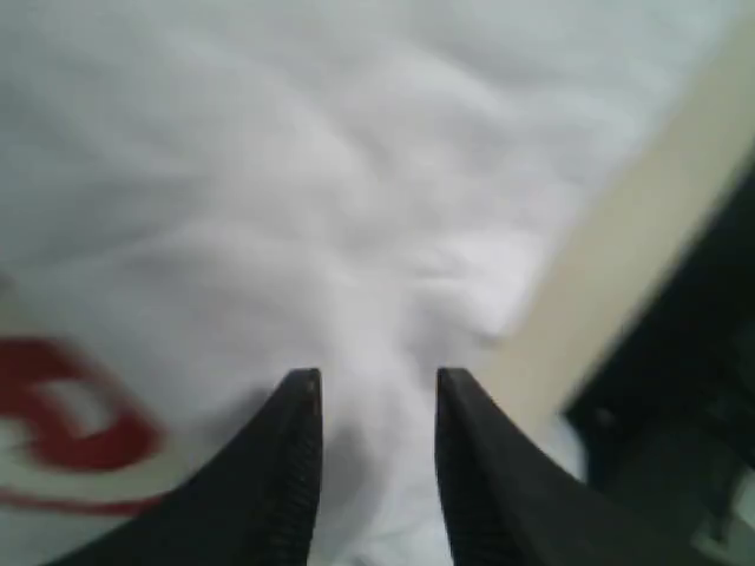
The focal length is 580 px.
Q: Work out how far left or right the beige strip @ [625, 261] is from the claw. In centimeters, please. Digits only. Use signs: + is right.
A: +8.5
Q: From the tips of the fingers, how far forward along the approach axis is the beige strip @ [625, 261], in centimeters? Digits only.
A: 8.9
